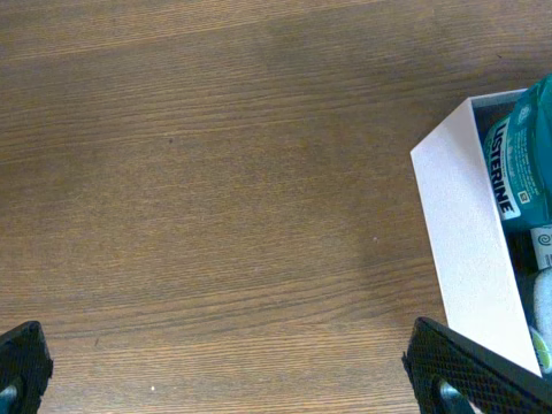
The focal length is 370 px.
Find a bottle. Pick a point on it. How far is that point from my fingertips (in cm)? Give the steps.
Where the fingertips would meet: pixel (227, 340), depth: about 9.5 cm
Bottle: pixel (541, 144), depth: about 18.0 cm
Forward = object depth - fingertip depth = 18.0 - 9.5 = 8.5 cm
Right of the fingertips: about 15.2 cm
Down from the fingertips: about -6.5 cm
Total distance = sqrt(forward^2 + right^2 + down^2) = sqrt(8.5^2 + 15.2^2 + (-6.5)^2) = 18.6 cm
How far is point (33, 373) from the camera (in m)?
0.09
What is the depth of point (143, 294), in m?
0.31
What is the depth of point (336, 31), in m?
0.34
